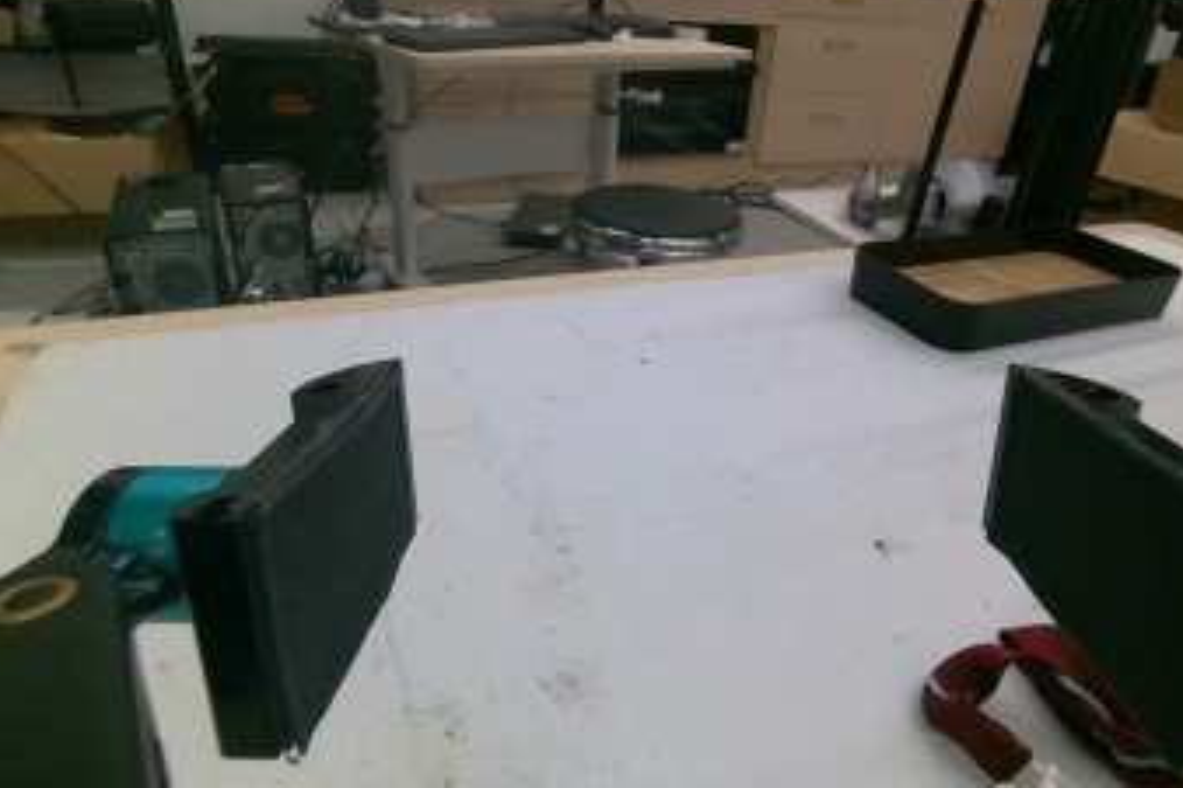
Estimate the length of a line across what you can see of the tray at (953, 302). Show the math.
True span ≈ 20.3 cm
Edge pixels: (859, 300), (1180, 275)
Span in pixels = √((1180 - 859)² + (300 - 275)²) = 322 px
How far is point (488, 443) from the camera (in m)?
0.32
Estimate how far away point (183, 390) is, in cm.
33.6
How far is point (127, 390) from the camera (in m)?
0.33
